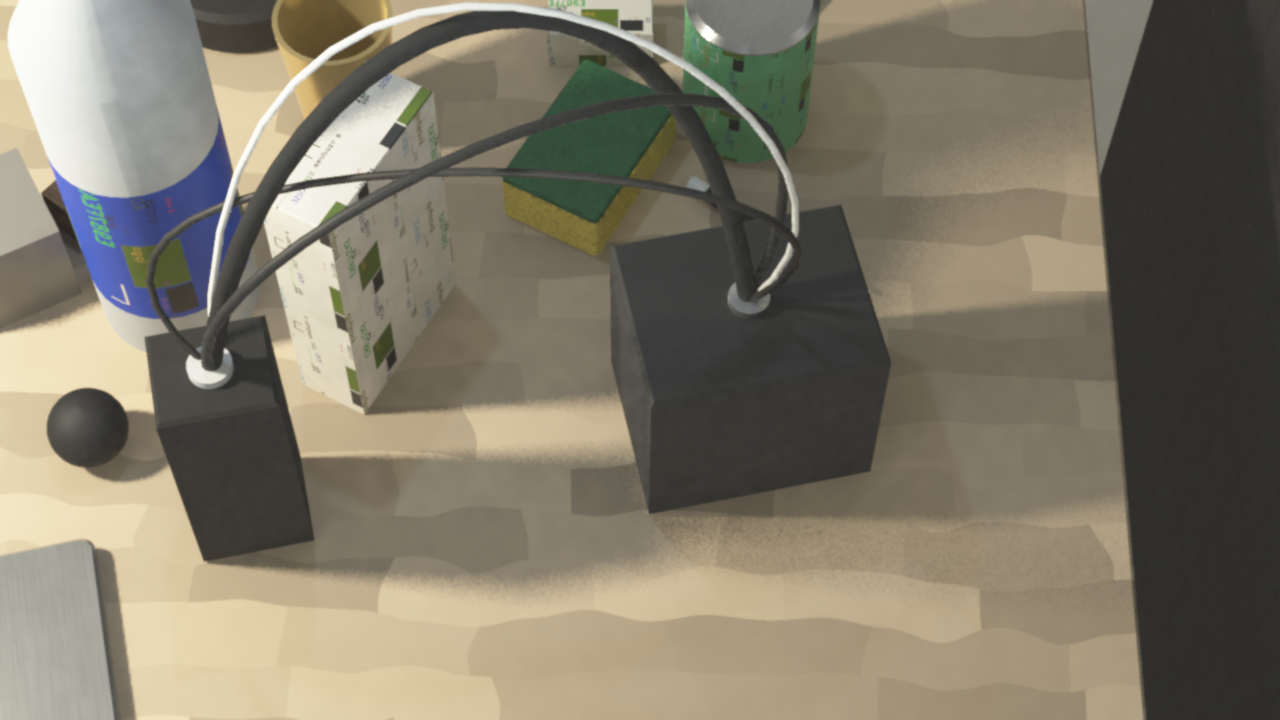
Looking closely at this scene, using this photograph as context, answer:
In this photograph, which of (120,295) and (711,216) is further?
(711,216)

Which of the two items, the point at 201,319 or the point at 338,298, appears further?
the point at 201,319

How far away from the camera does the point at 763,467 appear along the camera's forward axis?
122.2 centimetres

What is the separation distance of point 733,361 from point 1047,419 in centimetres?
21.6

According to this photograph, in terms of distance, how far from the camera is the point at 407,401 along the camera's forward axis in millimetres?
1277

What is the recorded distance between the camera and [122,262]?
1.210m

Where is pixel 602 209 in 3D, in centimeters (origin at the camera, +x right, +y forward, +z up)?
(-2.1, 129.4, 8.3)

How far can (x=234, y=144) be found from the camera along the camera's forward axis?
136.4 centimetres

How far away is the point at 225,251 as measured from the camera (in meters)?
1.238

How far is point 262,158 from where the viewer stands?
4.457 ft

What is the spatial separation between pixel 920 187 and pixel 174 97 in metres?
0.452

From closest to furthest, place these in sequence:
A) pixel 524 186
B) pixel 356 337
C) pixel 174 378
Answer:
pixel 174 378
pixel 356 337
pixel 524 186

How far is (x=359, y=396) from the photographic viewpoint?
1255 millimetres

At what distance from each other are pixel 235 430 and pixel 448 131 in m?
0.313

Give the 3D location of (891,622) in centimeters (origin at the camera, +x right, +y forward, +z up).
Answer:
(13.0, 121.1, -13.6)

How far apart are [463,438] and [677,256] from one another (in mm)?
170

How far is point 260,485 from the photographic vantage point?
1.168m
